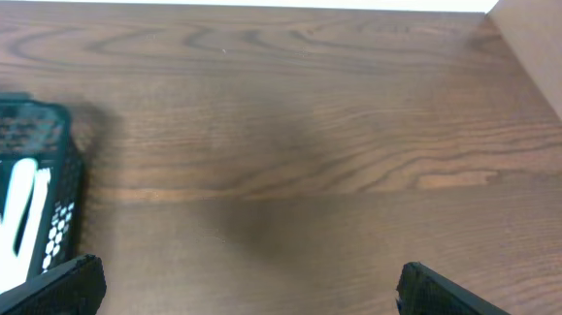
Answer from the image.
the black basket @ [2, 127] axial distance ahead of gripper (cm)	22.0
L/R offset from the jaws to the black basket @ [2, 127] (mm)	left by 242
